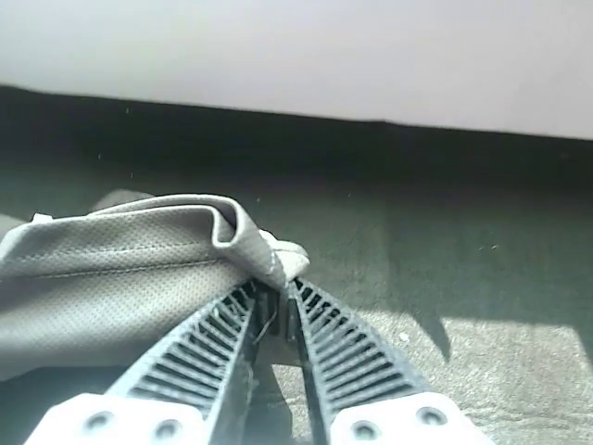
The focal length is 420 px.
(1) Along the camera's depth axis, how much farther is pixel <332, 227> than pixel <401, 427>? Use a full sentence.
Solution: The extra depth of pixel <332, 227> over pixel <401, 427> is 33.2 cm.
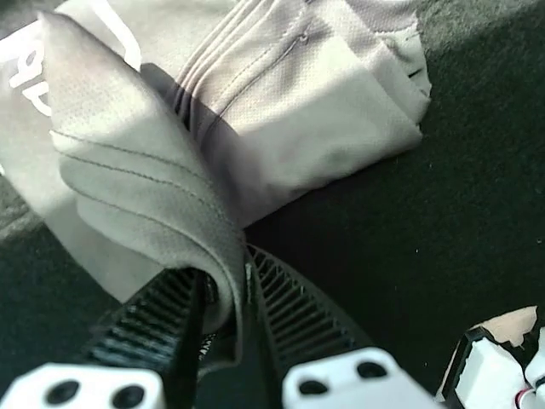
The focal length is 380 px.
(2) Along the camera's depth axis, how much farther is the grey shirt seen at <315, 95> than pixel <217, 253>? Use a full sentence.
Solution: The extra depth of the grey shirt seen at <315, 95> over pixel <217, 253> is 6.0 cm.
